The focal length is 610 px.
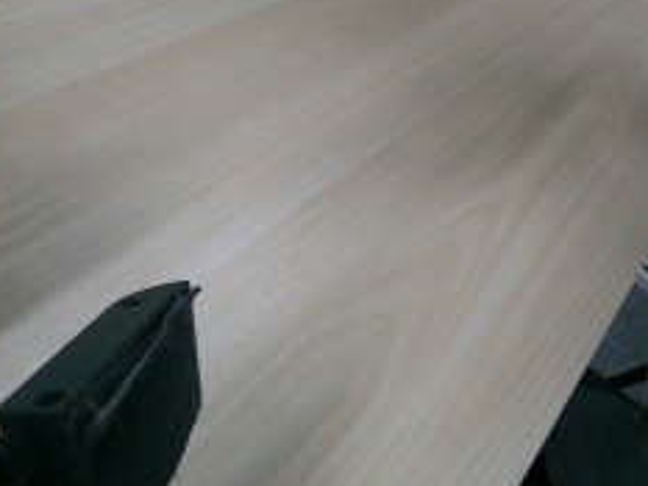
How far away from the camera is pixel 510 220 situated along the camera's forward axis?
23.3 centimetres

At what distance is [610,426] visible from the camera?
28.6 centimetres

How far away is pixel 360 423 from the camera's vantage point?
168 millimetres

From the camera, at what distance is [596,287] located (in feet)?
0.740

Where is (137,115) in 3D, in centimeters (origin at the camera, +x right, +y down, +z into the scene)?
(-6.0, -4.2, 20.6)

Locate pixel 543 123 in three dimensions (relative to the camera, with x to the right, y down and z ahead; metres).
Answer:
(0.102, -0.056, 0.275)

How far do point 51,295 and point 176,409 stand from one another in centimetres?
9.2

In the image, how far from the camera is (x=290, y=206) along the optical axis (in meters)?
0.204

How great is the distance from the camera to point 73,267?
0.169m

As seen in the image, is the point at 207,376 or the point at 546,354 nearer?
the point at 207,376

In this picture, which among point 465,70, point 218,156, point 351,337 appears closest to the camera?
point 351,337

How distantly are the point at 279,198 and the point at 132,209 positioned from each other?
0.046m

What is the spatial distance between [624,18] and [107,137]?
318 mm

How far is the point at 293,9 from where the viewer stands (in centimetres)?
26.4

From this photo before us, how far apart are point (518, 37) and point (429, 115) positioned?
0.096 metres

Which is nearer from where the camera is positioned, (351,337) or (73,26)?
(351,337)

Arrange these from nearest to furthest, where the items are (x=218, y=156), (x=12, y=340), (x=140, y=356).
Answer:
(x=140, y=356) < (x=12, y=340) < (x=218, y=156)

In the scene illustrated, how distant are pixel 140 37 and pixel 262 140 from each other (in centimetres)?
5.9

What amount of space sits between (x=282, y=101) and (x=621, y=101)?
7.45 inches

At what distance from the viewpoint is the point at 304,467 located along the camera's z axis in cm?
15.6

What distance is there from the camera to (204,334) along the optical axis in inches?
6.67

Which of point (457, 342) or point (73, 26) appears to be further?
point (73, 26)

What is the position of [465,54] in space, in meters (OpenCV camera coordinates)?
(0.068, -0.090, 0.287)
